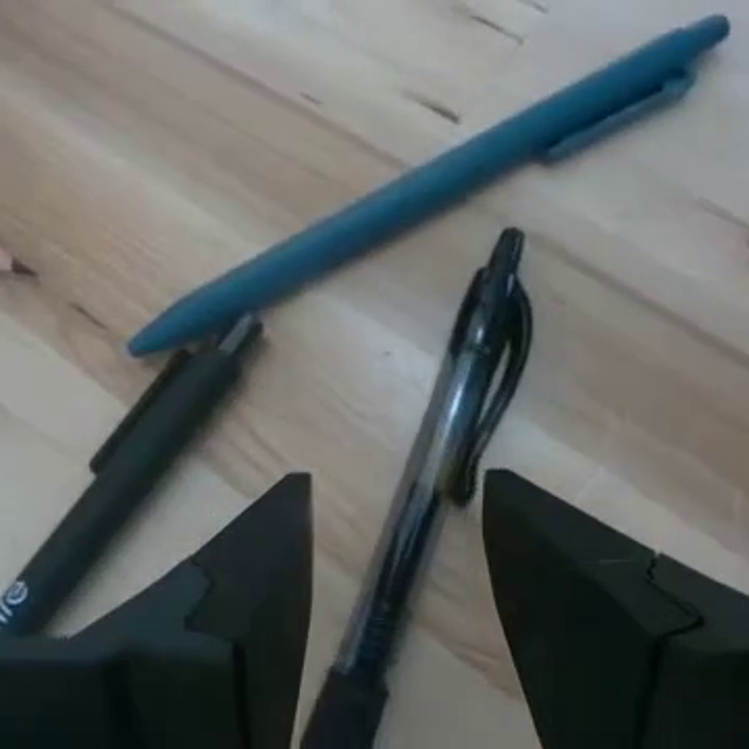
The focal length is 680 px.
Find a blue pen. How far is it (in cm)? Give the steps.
Pixel: (639, 84)
Endpoints: (136, 335), (717, 45)
Apparent size = √((717 - 136)² + (335 - 45)²) = 649 px
Real size ≈ 14.3 cm
Distance = focal length × real size / apparent size = 680 × 14.3 / 649 = 15.0 cm
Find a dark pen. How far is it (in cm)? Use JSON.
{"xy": [483, 365], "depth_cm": 12.9}
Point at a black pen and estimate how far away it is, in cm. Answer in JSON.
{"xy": [182, 398], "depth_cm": 13.0}
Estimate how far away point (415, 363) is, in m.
0.135
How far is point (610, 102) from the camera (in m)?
0.144
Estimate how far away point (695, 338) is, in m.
0.131
